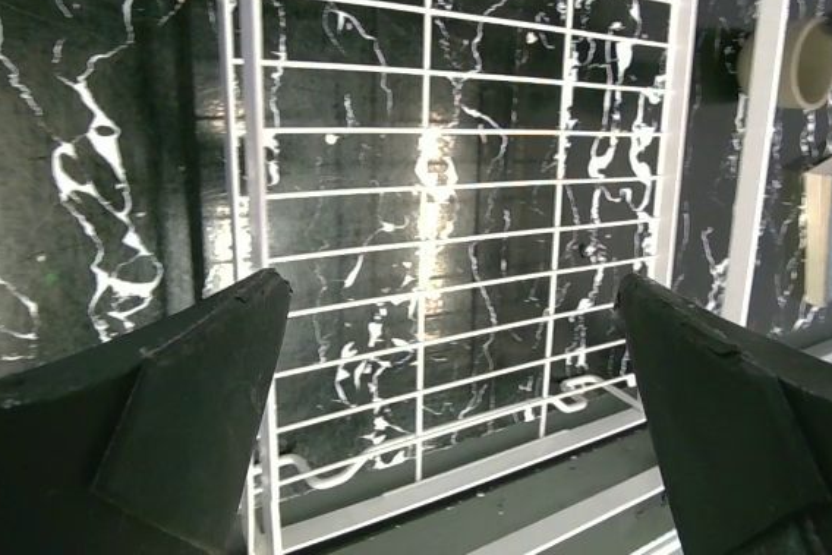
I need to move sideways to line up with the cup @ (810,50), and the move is 264 millimeters to the right.
